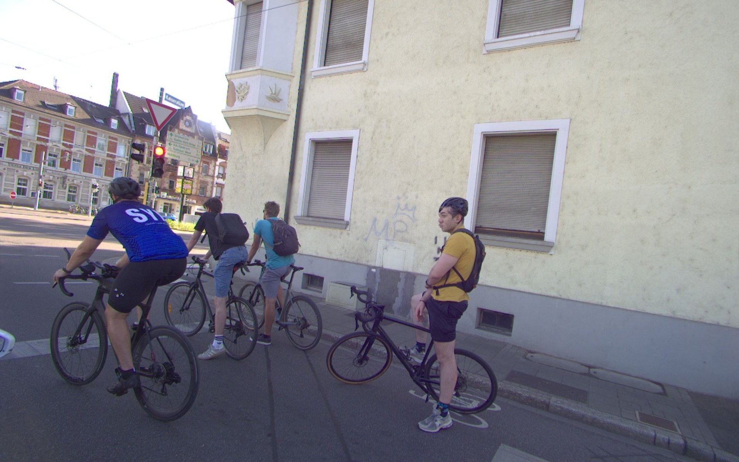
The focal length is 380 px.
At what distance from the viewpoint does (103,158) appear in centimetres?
5144

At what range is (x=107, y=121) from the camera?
52.5 m

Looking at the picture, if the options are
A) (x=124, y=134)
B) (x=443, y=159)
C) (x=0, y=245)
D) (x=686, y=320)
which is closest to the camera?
(x=686, y=320)

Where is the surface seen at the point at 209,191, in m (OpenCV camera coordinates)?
(-27.99, -8.37, 65.85)

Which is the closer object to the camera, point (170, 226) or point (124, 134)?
point (170, 226)

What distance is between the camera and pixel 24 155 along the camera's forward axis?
4538 cm

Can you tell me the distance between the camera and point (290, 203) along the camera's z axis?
29.5ft

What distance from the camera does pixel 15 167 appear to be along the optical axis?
44046 millimetres

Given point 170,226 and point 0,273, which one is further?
point 0,273

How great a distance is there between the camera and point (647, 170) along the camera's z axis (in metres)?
5.51

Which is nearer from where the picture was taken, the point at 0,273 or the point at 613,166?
the point at 613,166

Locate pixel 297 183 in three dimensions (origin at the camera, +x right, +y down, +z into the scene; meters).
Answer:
(-1.73, -1.32, 8.98)

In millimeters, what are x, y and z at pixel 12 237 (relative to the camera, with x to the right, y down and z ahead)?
(-11938, -122, 12637)

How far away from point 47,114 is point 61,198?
32.3ft

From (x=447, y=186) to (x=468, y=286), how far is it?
4.05 m

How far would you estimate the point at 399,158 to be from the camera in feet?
24.8

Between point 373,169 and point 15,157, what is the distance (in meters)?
55.5

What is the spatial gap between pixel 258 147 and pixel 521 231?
666 centimetres

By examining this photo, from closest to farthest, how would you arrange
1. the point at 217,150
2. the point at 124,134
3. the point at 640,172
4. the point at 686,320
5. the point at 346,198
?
the point at 686,320 < the point at 640,172 < the point at 346,198 < the point at 124,134 < the point at 217,150

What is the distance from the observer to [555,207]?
6.09m

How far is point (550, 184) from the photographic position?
247 inches

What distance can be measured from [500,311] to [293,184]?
17.7 ft

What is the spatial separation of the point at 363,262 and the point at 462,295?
15.6ft
